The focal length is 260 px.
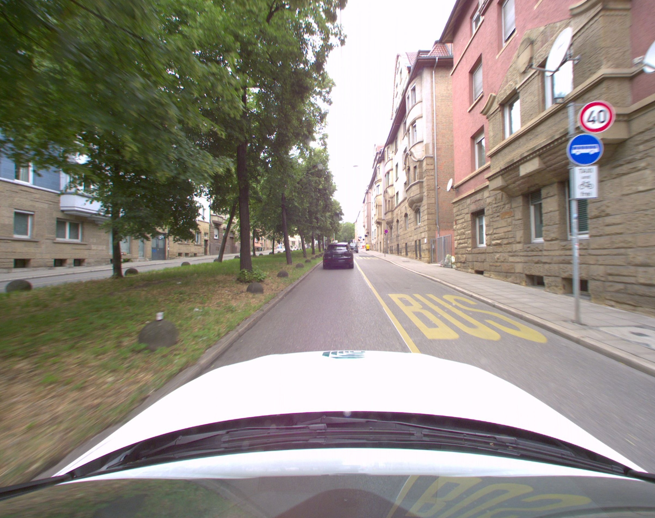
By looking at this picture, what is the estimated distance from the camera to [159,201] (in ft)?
24.0

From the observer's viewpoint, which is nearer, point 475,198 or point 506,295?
point 506,295

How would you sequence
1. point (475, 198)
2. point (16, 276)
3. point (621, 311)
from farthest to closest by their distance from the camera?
point (16, 276)
point (475, 198)
point (621, 311)

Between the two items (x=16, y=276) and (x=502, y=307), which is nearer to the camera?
(x=502, y=307)

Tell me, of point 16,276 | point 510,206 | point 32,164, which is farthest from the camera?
point 16,276

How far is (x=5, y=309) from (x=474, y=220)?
15567 mm

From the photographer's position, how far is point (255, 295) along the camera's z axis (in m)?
7.68

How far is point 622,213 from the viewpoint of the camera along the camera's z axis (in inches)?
223

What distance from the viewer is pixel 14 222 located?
16.1 metres

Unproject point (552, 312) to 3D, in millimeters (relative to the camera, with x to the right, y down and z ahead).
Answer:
(4907, 1148, 5518)

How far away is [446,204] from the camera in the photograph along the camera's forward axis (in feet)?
63.4

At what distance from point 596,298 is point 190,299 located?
33.4 feet

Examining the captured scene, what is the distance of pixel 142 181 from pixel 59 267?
17384 mm

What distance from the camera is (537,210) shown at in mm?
8788

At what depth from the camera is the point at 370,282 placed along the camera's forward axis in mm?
10738

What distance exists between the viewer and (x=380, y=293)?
8361 mm

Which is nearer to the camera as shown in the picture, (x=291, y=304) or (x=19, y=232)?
(x=291, y=304)

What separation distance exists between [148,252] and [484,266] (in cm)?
2816

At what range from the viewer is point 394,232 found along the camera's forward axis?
31.8 meters

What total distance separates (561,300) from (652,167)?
336cm

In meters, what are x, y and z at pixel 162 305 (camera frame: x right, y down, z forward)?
(-3.68, 1.02, 6.16)

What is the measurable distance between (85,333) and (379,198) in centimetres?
4209

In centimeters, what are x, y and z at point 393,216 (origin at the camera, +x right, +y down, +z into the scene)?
(826, -530, 3232)
